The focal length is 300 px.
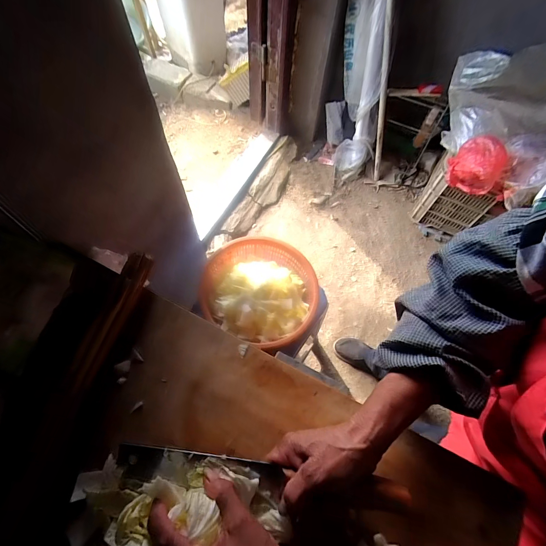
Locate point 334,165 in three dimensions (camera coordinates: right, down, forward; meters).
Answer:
(0.318, -0.563, 1.644)

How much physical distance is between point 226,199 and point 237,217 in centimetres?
44.6

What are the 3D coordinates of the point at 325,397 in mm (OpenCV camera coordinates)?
(65, 156, 370)

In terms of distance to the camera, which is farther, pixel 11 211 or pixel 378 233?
pixel 378 233

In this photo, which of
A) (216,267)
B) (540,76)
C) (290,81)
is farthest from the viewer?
(290,81)

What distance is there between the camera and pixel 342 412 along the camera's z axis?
361mm

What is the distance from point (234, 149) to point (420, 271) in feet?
4.265

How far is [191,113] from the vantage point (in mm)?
2239

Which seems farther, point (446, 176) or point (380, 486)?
point (446, 176)

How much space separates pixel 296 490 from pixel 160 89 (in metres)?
2.658

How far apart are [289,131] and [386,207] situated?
648 millimetres

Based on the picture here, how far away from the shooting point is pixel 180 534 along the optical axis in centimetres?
23.9

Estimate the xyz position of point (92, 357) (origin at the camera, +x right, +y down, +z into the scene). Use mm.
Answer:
(-240, 112, 381)

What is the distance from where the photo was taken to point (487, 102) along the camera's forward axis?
46.65 inches

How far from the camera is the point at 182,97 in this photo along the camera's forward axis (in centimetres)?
222.0

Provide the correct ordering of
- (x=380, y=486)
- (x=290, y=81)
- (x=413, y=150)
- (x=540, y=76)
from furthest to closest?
1. (x=413, y=150)
2. (x=290, y=81)
3. (x=540, y=76)
4. (x=380, y=486)

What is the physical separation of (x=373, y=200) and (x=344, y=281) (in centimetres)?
49.5

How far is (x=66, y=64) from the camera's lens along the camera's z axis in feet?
1.438

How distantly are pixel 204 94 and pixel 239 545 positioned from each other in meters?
2.445

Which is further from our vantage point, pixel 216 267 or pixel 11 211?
pixel 216 267

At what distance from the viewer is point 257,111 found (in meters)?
1.685

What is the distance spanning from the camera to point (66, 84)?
45.2cm

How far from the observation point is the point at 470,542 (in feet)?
1.010
